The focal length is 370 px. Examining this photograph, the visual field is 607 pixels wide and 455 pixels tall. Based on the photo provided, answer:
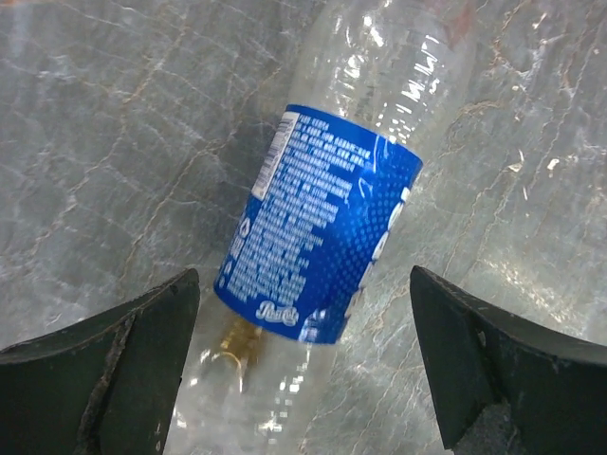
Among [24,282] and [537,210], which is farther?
[537,210]

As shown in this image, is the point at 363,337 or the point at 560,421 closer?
the point at 560,421

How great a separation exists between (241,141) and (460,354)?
12.3 cm

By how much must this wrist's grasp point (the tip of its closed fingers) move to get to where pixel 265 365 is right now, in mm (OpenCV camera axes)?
(-21, 53, 48)

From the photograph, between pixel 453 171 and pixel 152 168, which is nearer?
pixel 152 168

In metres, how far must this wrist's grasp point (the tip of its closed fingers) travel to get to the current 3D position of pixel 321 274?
0.027

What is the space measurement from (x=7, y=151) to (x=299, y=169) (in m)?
0.122

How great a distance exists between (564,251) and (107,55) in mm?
266

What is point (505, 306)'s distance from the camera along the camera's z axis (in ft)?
0.745

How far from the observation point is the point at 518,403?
0.075 meters

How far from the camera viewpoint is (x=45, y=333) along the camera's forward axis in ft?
0.551

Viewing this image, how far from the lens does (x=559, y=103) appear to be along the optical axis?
20.2 cm

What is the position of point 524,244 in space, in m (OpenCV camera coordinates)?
(0.128, 0.009, 0.219)

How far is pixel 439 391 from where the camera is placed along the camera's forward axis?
0.386ft

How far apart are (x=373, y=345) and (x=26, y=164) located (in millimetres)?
189

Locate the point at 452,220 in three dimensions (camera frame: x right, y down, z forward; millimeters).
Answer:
(79, -5, 204)

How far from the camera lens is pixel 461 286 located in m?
0.216

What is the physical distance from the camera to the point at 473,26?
0.181 metres

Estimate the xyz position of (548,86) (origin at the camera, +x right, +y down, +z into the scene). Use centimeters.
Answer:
(12.9, -7.7, 19.9)

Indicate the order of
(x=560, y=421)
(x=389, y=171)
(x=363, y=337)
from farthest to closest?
(x=363, y=337) > (x=389, y=171) > (x=560, y=421)

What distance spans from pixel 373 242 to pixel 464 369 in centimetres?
4.8

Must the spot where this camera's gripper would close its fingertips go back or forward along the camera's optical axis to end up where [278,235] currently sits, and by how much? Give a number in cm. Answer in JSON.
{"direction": "back", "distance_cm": 2.5}

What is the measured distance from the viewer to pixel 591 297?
0.242 metres

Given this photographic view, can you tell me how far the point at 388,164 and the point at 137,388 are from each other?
0.321 feet

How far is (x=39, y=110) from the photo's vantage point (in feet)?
0.484

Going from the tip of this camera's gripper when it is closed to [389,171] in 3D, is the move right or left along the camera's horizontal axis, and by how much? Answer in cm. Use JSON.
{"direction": "right", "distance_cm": 2.9}

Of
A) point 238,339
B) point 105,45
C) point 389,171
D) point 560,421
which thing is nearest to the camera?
point 560,421
